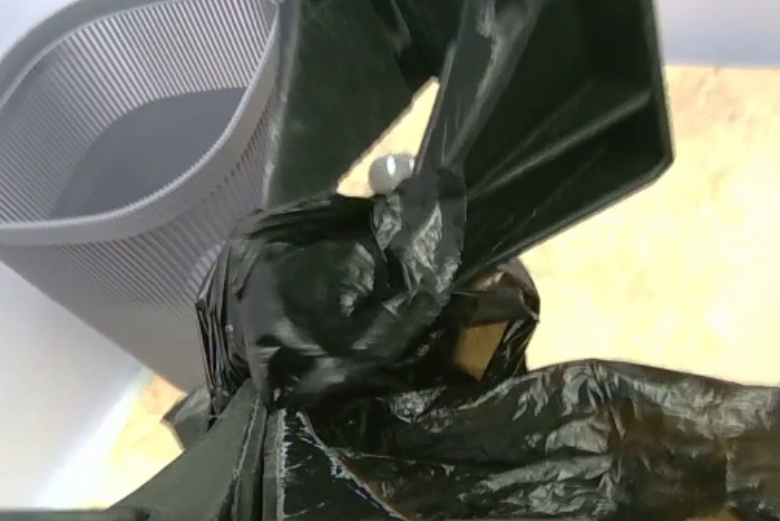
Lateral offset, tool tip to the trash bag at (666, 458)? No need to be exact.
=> 9 cm right.
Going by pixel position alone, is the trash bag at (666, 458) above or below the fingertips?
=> Below.
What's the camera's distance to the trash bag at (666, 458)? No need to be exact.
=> 14 cm.
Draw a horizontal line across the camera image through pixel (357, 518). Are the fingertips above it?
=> Yes.
